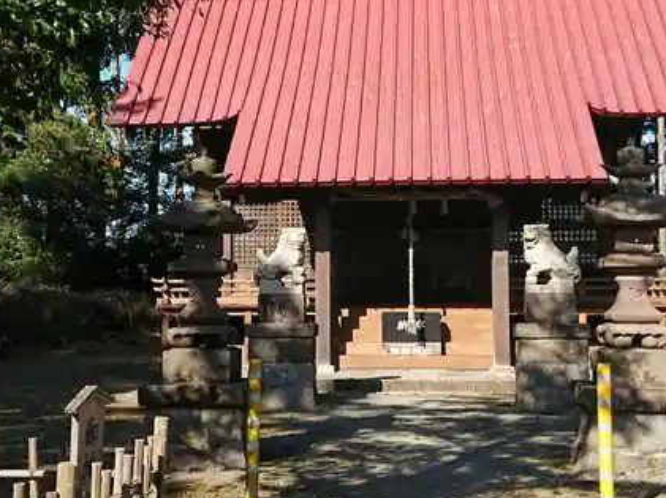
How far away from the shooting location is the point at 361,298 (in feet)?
61.6

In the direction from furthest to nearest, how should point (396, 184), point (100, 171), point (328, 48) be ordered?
point (100, 171)
point (328, 48)
point (396, 184)

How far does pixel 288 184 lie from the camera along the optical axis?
614 inches

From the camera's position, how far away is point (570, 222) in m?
17.8

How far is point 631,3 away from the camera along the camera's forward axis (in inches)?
736

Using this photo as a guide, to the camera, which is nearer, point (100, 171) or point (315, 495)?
point (315, 495)

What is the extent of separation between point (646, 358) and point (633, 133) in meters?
11.4

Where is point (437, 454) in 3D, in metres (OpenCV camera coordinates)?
(1.10, 2.16, 9.30)

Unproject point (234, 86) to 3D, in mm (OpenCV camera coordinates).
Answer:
(-1968, -3270, 17787)

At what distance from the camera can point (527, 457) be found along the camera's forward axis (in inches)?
358

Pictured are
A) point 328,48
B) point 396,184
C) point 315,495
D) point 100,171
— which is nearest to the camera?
point 315,495

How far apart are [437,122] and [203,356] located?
30.1 ft

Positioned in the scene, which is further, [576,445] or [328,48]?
[328,48]

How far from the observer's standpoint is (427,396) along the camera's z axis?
46.3 ft

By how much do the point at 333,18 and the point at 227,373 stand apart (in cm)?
1240

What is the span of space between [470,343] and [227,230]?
879 cm

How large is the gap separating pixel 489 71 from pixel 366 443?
390 inches

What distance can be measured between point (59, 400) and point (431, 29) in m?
10.7

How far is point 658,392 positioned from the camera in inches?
317

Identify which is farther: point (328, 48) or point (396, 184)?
point (328, 48)

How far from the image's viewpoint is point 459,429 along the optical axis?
1086cm

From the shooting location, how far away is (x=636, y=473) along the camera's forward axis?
808 cm

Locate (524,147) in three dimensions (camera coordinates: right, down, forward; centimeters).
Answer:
(341, -180, 1576)
